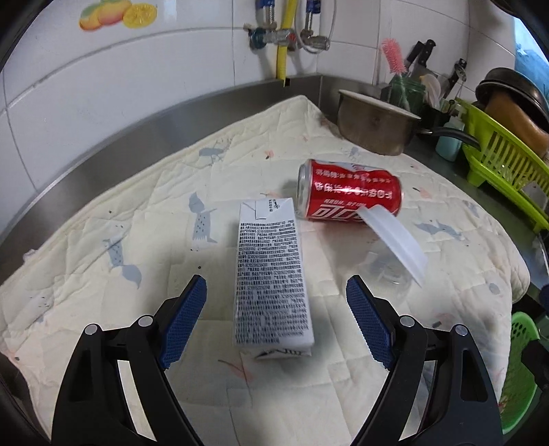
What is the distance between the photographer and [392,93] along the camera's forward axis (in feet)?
1.403

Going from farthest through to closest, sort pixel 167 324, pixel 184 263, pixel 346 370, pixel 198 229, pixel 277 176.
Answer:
pixel 277 176 > pixel 198 229 > pixel 184 263 > pixel 346 370 > pixel 167 324

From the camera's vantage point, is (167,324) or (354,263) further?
(354,263)

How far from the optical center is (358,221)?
8.77 inches

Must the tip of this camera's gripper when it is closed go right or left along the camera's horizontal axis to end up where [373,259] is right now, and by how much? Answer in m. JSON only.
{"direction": "right", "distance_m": 0.075}

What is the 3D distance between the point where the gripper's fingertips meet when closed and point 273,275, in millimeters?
13

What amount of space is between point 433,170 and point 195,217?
0.470 meters

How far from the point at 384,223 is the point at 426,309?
0.110 m

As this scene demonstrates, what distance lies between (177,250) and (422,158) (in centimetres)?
51.8

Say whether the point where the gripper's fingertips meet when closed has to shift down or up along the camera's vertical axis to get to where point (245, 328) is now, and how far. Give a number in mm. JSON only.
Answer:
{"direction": "down", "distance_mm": 19}

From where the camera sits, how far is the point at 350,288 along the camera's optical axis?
0.355 feet

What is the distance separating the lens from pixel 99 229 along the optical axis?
0.551 feet

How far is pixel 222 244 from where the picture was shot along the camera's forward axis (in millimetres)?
212

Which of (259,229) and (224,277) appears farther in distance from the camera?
(224,277)

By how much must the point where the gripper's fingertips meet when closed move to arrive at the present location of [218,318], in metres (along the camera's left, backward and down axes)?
(0.048, -0.028, 0.046)

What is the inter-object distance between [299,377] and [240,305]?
83 mm

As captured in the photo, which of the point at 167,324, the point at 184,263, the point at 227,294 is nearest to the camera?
the point at 167,324

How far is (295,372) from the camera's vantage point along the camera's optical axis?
12.9 centimetres

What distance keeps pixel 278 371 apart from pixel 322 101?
598mm

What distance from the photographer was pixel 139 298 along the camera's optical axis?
162mm

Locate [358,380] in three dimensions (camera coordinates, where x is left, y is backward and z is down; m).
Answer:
(-0.064, -0.121, 0.123)

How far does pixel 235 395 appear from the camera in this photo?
115mm

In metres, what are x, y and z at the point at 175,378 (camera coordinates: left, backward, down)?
(0.079, -0.117, 0.123)

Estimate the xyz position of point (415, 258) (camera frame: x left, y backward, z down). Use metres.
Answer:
(-0.103, -0.131, 0.027)

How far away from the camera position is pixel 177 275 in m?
0.184

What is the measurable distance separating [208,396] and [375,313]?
0.442 ft
